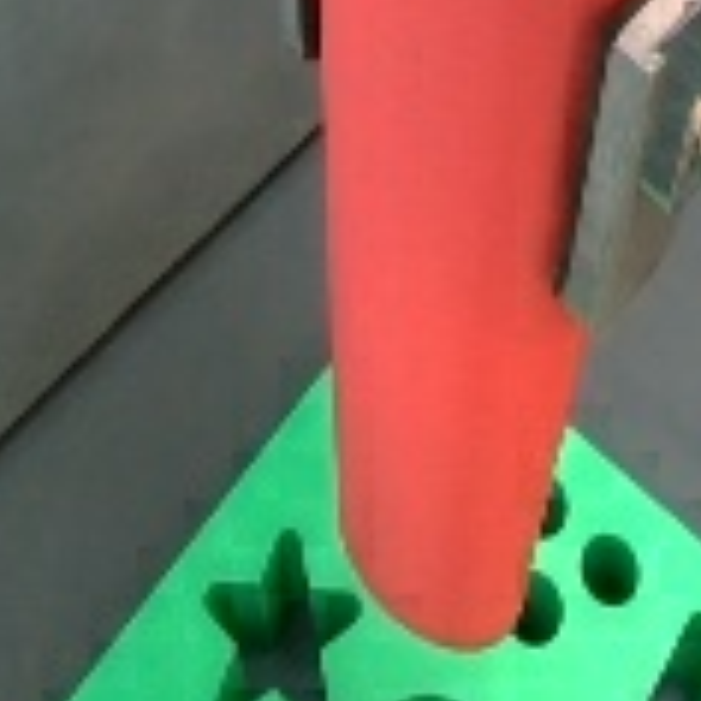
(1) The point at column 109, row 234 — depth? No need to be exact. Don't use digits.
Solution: forty-four centimetres
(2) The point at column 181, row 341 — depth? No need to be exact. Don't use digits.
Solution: forty-five centimetres
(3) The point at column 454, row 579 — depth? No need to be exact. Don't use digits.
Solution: twenty centimetres
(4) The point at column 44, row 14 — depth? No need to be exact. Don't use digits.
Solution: forty-two centimetres
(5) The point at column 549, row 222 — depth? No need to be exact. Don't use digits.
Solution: fourteen centimetres
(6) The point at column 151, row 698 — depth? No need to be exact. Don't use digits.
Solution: thirty-three centimetres
